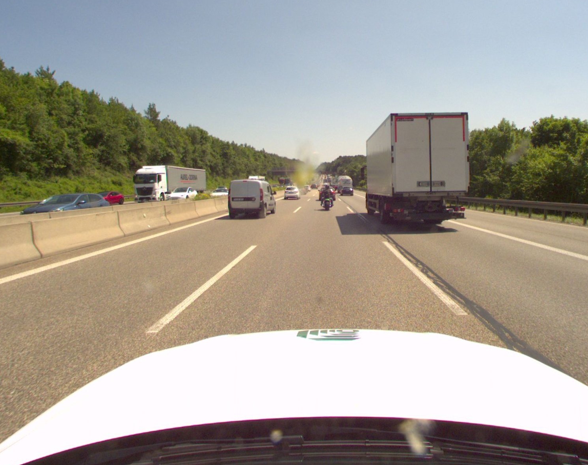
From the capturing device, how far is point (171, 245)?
34.8ft

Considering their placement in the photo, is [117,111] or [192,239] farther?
[117,111]

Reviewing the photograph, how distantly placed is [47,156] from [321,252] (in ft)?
164

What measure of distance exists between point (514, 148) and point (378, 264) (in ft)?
100

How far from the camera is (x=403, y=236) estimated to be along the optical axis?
11.5 metres

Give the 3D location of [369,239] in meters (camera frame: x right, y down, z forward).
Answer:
(2.20, 0.17, 10.95)

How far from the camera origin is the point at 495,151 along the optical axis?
34.3m

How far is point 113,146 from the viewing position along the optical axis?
64204mm

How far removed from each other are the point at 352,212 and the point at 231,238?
11399mm

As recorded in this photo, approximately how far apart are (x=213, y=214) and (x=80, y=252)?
11.8 m

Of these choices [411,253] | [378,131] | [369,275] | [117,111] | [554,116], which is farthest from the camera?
[117,111]

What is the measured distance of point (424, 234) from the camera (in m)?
11.6

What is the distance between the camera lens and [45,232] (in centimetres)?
939

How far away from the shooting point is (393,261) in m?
7.66

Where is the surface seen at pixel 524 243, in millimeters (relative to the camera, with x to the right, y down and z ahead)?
(5853, 276, 9331)

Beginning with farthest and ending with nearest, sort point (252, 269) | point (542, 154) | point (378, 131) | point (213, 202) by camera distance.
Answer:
point (542, 154), point (213, 202), point (378, 131), point (252, 269)

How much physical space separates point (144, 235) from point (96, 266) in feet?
16.8

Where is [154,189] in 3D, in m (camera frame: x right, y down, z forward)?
(-14.55, -4.61, 41.37)

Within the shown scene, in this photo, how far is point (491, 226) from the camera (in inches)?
532

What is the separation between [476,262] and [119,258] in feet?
24.7

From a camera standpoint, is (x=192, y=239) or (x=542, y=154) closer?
(x=192, y=239)

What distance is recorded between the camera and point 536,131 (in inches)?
1513

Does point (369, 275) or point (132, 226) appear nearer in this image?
point (369, 275)
